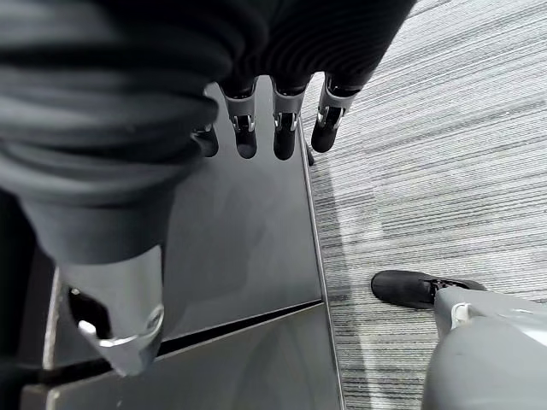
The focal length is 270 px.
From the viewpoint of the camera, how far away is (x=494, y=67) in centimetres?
55.8

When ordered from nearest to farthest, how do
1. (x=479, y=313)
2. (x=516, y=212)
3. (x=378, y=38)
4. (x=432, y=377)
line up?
(x=378, y=38) < (x=432, y=377) < (x=479, y=313) < (x=516, y=212)

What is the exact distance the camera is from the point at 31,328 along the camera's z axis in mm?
92

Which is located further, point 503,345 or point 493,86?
point 493,86

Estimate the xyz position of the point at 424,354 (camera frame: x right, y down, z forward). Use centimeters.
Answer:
(30.8, 25.8, 50.7)

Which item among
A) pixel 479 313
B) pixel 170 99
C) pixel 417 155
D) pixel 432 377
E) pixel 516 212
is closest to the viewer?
pixel 170 99

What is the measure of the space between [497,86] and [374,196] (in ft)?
1.063

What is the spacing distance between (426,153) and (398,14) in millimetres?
608

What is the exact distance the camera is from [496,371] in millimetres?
155

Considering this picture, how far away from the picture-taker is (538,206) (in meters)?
0.480

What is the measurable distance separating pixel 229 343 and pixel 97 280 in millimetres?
146

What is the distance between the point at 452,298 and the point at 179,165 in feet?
1.254

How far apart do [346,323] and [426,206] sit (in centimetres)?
29.6

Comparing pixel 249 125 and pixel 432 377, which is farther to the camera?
pixel 432 377

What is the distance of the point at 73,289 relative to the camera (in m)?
0.067

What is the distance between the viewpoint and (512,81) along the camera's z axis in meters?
0.539

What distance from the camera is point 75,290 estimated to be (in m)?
0.067

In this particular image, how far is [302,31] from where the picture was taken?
0.070m

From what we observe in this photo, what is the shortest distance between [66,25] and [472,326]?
279 mm

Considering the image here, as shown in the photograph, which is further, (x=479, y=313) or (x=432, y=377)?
(x=479, y=313)

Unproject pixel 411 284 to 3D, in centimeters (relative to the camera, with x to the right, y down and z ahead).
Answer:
(27.3, 12.0, 48.7)

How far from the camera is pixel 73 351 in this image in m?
0.100

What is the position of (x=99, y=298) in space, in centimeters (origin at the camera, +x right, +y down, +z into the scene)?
(-4.1, 2.0, 6.8)
